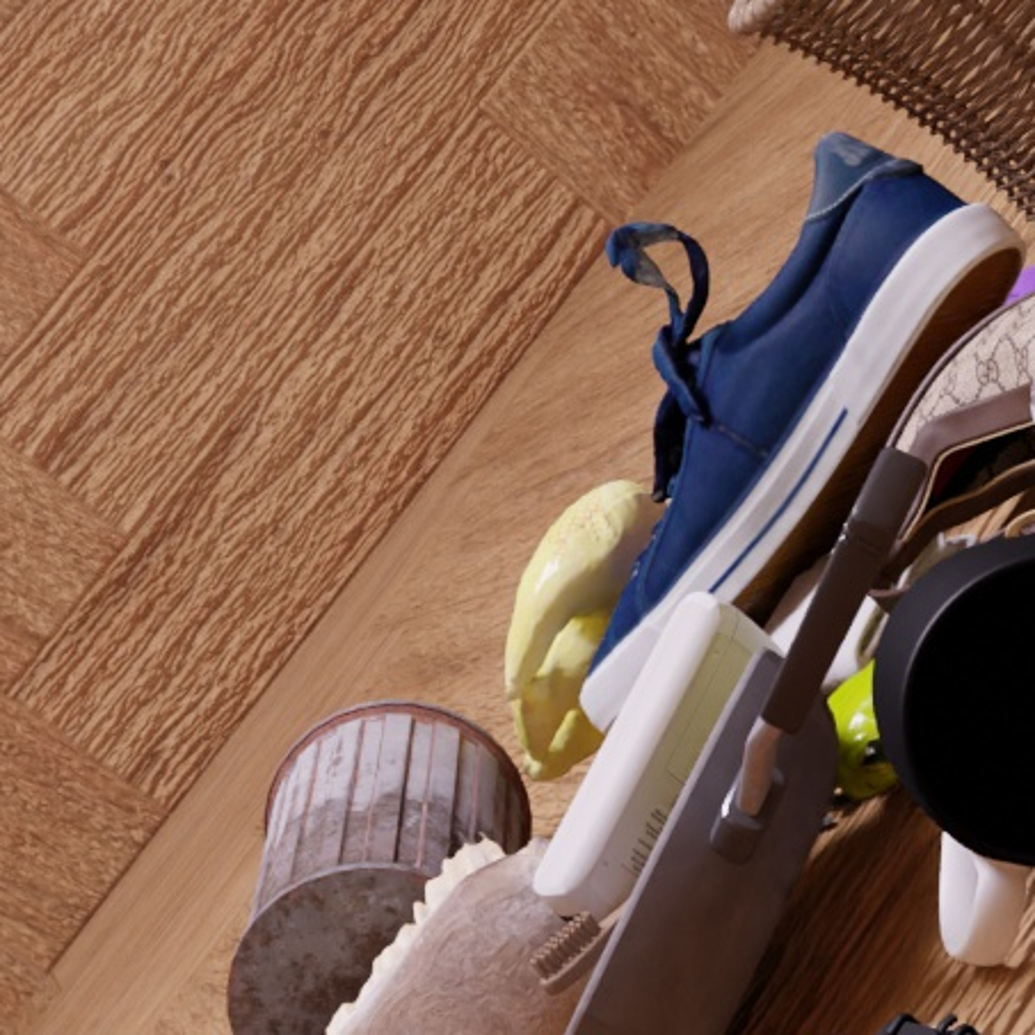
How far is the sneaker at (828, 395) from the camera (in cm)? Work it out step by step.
Opposite edges: (953, 193), (585, 713)
Physical size across the view: about 27.2 cm
Size in the image = sqrt((953 - 585)^2 + (713 - 193)^2) = 637 px
Focal length: about 2100 px
Distance = focal length * physical size / size in the image = 2100 * 27.2 / 637 = 89.7 cm
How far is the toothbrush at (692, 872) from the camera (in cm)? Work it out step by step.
Opposite edges: (819, 700), (586, 1009)
Physical size across the view: about 14.4 cm
Size in the image = sqrt((819 - 586)^2 + (1009 - 700)^2) = 387 px
Distance = focal length * physical size / size in the image = 2100 * 14.4 / 387 = 78.1 cm
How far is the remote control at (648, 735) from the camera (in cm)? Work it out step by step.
Opposite edges: (732, 605), (559, 916)
Physical size across the view: about 13.5 cm
Size in the image = sqrt((732 - 559)^2 + (916 - 605)^2) = 356 px
Distance = focal length * physical size / size in the image = 2100 * 13.5 / 356 = 79.6 cm
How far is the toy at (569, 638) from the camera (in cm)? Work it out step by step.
Opposite edges: (609, 481), (529, 777)
Physical size across the view: about 14.9 cm
Size in the image = sqrt((609 - 529)^2 + (777 - 481)^2) = 307 px
Distance = focal length * physical size / size in the image = 2100 * 14.9 / 307 = 101.9 cm
